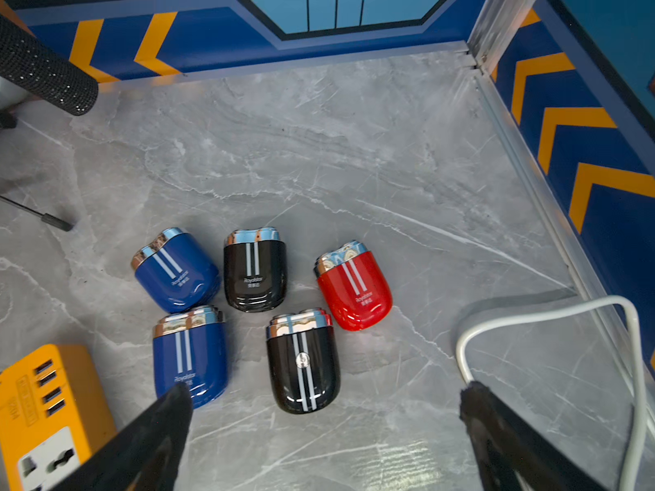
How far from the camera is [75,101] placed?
24.4cm

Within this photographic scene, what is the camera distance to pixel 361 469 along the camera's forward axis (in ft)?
0.717

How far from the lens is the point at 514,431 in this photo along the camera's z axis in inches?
2.84

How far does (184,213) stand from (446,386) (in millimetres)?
296

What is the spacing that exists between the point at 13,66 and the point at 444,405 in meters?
0.423

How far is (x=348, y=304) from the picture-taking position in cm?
23.2

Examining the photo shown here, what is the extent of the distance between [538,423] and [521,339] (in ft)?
0.203

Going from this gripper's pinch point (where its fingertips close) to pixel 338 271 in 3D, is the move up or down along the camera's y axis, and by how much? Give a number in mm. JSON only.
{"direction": "up", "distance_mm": 29}

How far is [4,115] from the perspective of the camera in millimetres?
311

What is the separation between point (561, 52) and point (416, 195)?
246 mm

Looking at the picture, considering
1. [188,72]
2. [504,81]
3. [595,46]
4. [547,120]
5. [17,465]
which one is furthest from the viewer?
[504,81]

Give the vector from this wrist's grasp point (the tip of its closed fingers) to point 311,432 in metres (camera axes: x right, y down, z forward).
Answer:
(-0.014, 0.093, 0.130)

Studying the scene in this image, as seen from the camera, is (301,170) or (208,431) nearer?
(208,431)

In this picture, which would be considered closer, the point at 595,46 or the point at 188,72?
the point at 595,46

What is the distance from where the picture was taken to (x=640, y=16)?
25.2 cm

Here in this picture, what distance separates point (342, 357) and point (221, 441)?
11.4 centimetres

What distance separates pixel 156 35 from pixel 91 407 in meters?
0.387

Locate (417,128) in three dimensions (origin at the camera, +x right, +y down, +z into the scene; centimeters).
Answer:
(11.1, -13.6, 33.8)

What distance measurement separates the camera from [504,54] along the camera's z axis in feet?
1.332

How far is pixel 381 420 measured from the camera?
0.231 metres

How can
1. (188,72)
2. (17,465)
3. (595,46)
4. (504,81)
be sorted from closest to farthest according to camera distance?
(17,465) < (595,46) < (188,72) < (504,81)

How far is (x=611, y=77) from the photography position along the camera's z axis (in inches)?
11.06

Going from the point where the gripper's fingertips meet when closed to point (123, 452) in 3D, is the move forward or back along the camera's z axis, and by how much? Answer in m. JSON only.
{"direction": "back", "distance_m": 0.030}

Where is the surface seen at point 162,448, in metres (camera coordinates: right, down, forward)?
(-0.048, 0.055, 0.082)

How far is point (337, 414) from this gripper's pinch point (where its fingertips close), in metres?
0.158

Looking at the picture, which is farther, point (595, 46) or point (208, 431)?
point (595, 46)

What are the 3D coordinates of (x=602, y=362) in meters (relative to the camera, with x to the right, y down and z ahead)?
(0.248, 0.098, 0.250)
